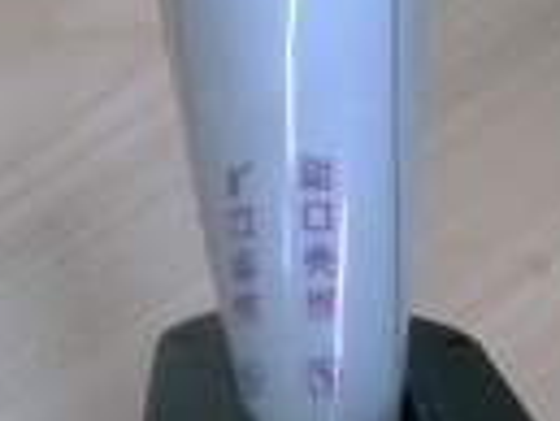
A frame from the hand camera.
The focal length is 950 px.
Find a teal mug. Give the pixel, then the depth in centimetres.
Not in the image
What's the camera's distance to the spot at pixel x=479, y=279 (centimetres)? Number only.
20.4
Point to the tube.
x=310, y=141
